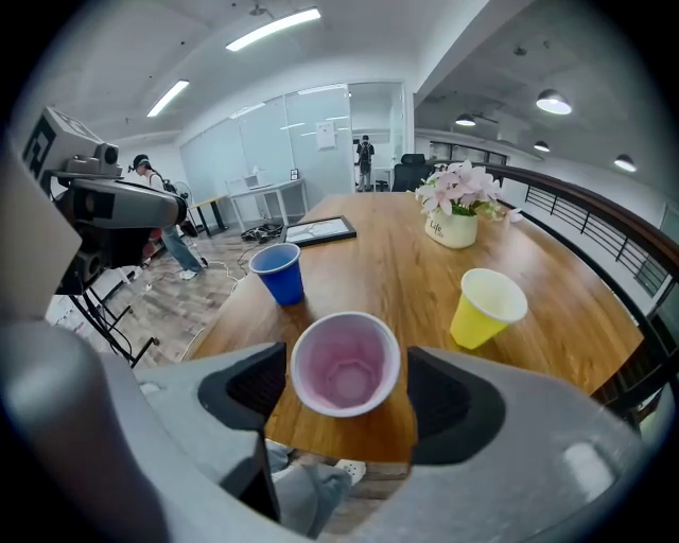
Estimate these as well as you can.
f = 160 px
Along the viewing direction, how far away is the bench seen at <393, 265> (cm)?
30.2 cm.
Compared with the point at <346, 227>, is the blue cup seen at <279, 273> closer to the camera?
Yes.
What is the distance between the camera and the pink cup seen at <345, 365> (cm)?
14.5 cm.
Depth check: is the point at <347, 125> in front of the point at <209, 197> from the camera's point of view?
Yes.
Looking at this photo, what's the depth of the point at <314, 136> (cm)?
239.2 cm.
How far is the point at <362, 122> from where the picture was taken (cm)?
340.1 cm.
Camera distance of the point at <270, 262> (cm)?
23.9 cm.
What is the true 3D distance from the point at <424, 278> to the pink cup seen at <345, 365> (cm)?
20.1 cm.
